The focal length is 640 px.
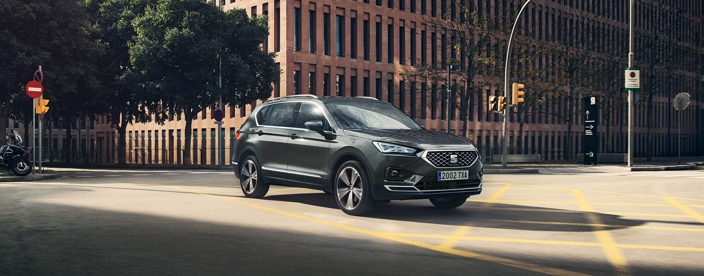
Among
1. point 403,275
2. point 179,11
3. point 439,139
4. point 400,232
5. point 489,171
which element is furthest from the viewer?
point 179,11

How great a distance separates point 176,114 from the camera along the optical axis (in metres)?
37.2

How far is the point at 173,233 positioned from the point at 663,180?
15.9 m

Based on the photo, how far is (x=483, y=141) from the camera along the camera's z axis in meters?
47.8

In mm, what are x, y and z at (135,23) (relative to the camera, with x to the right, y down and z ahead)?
(-11062, -5816, 32500)

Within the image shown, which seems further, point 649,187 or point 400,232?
point 649,187

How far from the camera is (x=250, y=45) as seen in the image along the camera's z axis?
34.5 meters

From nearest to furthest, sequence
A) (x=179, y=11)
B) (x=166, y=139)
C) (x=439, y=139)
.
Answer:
(x=439, y=139)
(x=179, y=11)
(x=166, y=139)

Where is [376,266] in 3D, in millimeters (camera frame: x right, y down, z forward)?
(204, 1072, 5301)

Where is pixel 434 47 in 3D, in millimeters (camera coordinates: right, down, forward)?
(6116, -6706, 47375)

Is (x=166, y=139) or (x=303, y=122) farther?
(x=166, y=139)

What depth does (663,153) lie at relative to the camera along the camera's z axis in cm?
5397

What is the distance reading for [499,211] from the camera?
31.4ft

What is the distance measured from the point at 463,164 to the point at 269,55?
27794 millimetres

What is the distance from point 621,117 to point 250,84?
1334 inches

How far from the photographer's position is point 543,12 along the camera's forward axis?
56.0 meters

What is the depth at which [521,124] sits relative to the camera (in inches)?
1650

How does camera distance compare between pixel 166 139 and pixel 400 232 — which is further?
pixel 166 139

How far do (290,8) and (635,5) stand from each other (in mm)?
35774

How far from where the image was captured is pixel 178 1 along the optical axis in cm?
3231

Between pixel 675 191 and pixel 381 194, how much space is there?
9031 millimetres

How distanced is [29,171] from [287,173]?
1253 centimetres

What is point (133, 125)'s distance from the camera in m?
57.1
